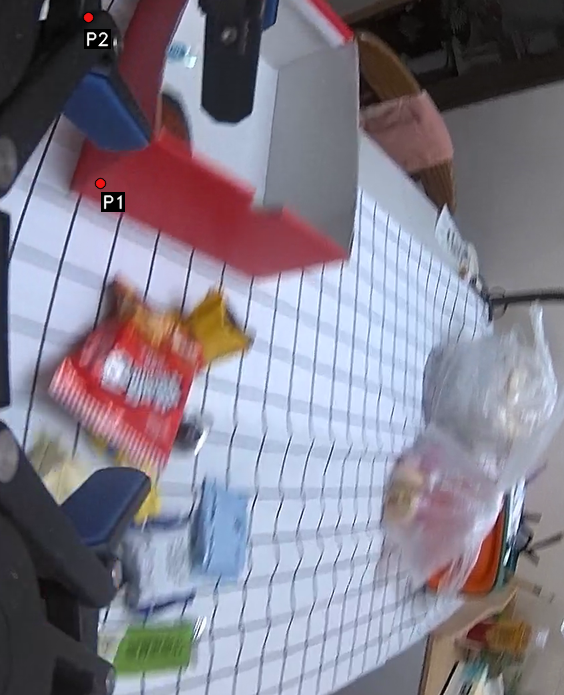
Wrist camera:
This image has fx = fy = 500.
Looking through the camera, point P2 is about 70 millimetres away.
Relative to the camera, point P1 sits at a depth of 308 millimetres.
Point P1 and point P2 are 259 millimetres apart.
